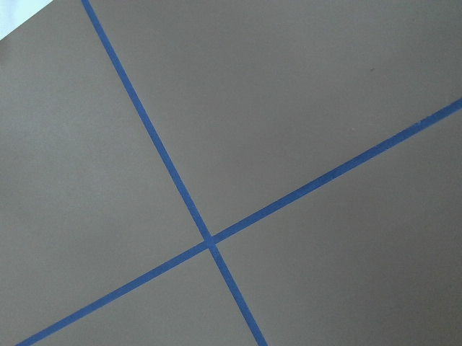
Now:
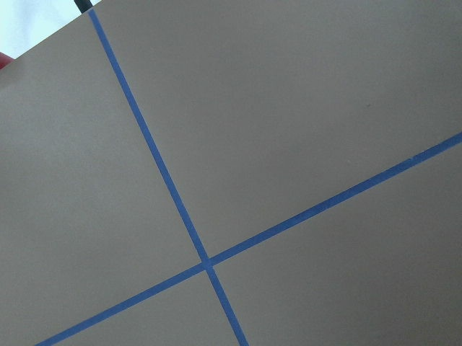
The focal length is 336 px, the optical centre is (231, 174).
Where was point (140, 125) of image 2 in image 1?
[134, 102]
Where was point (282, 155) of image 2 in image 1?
[284, 126]
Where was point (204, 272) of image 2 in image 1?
[207, 250]
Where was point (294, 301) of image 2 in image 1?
[301, 276]
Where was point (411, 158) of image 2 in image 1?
[419, 123]
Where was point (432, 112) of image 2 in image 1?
[439, 73]
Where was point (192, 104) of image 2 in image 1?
[187, 77]
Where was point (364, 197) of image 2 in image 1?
[371, 166]
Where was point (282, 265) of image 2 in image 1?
[288, 240]
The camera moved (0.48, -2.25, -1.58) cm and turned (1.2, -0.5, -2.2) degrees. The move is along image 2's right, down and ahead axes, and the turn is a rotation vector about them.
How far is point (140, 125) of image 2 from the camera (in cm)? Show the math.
Match in image 1: (134, 102)
Lens distortion: small
Without the rotation = (134, 102) rotated by (-1.2, 0.5, 2.2) degrees = (140, 106)
Disparity in y = 106 - 125 = -19 px
Pixels from centre = 106 - 174 = -68 px
Depth = (focal length * move down - pixels from centre * move ahead) / disparity = (336 * (-2.25) - (-68) * (-1.58)) / (-19) = (-756 - 107.44) / (-19) = -863.44 / (-19) = 45.4 cm
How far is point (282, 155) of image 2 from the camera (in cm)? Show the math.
Match in image 1: (284, 126)
Lens distortion: small
Without the rotation = (284, 126) rotated by (-1.2, 0.5, 2.2) degrees = (289, 135)
Disparity in y = 135 - 155 = -20 px
Pixels from centre = 135 - 174 = -39 px
Depth = (focal length * move down - pixels from centre * move ahead) / disparity = (336 * (-2.25) - (-39) * (-1.58)) / (-20) = (-756 - 61.62) / (-20) = -817.62 / (-20) = 40.9 cm
